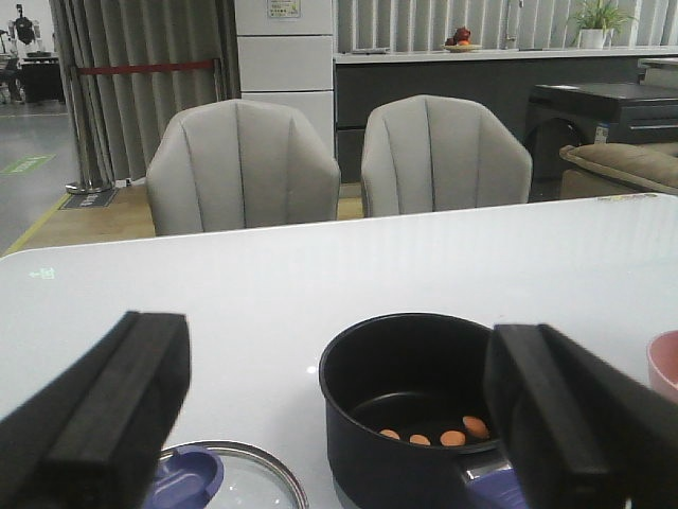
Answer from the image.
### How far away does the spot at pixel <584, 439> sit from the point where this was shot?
I'd say 7.8 cm.

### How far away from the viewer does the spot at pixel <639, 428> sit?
That's 7.1 cm.

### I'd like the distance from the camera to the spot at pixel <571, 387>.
I'd estimate 8.6 cm.

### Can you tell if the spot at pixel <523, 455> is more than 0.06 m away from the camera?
Yep

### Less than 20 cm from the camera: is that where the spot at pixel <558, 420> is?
Yep

